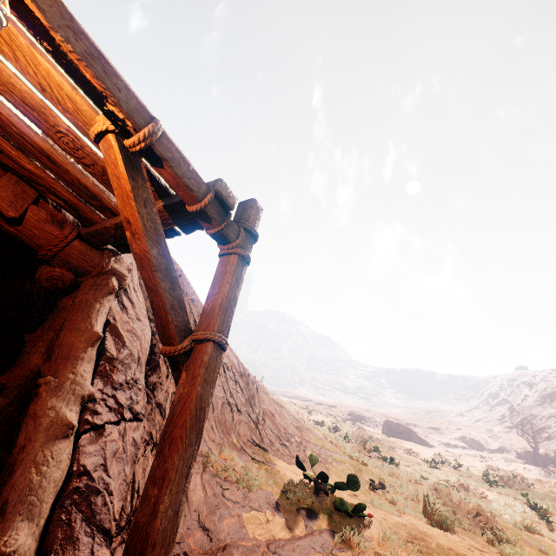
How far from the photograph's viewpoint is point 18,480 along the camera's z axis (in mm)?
2150

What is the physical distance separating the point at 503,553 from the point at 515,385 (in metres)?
85.1

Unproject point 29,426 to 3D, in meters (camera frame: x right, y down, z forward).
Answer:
(-2.17, 1.31, 2.44)

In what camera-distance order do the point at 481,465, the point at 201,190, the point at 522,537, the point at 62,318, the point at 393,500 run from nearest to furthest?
the point at 201,190 → the point at 62,318 → the point at 393,500 → the point at 522,537 → the point at 481,465

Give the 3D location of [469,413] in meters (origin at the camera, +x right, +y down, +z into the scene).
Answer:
(46.47, 32.77, 67.44)

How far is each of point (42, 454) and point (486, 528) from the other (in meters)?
7.65

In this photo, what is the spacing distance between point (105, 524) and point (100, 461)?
20.5 inches

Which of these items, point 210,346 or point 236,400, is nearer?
point 210,346

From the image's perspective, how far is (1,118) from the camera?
250 cm

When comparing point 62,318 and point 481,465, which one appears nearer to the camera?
point 62,318

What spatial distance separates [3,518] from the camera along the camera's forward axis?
6.55ft

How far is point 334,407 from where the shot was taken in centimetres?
5528

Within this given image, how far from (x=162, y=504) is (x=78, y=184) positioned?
310 centimetres

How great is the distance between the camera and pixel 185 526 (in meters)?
3.09

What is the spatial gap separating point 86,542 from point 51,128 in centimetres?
360

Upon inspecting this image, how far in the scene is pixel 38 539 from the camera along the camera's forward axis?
83.1 inches

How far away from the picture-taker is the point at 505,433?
168 ft

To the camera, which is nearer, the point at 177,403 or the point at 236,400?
the point at 177,403

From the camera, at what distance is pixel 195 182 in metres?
2.33

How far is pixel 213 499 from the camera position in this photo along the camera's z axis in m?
3.47

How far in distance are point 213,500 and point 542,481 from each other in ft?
102

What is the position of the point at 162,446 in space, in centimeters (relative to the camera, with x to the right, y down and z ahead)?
(-84, 123, 202)

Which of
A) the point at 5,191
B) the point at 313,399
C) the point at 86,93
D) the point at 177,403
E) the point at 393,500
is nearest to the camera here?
the point at 86,93
